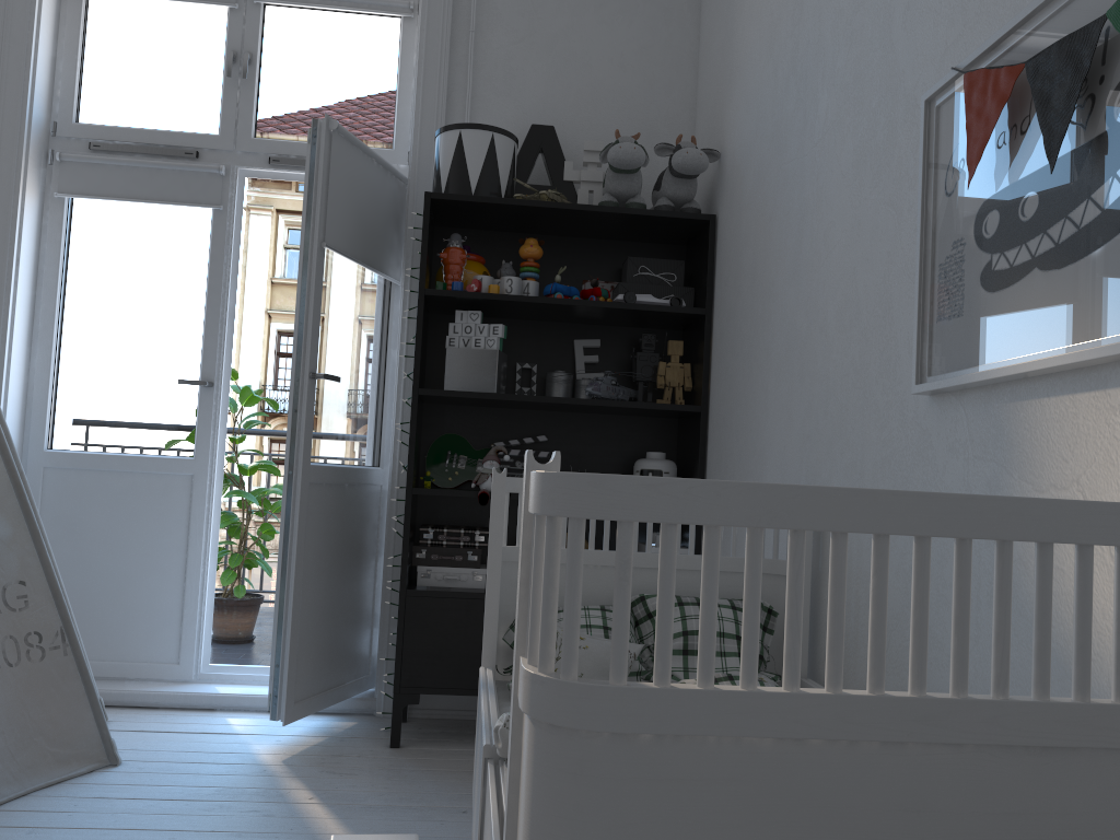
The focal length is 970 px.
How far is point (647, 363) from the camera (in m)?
3.162
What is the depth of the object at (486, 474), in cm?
293.7
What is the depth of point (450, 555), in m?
3.067
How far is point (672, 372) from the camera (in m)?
3.121
